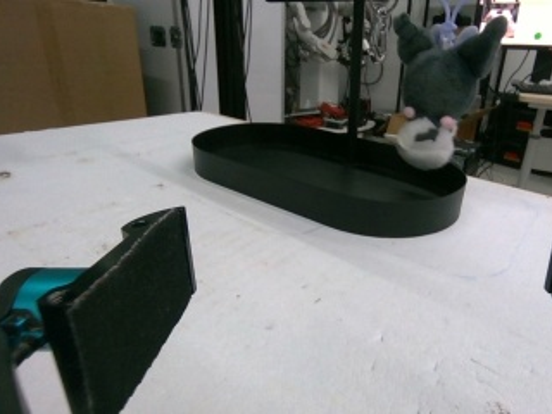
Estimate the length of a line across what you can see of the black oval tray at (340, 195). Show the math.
Actual size ≈ 25.3 cm
Edges: (193, 150), (459, 207)
Size in the image = √((459 − 193)² + (207 − 150)²) = 272 px
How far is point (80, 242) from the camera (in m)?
0.253
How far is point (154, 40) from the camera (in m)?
2.177
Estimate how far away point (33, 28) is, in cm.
150.1
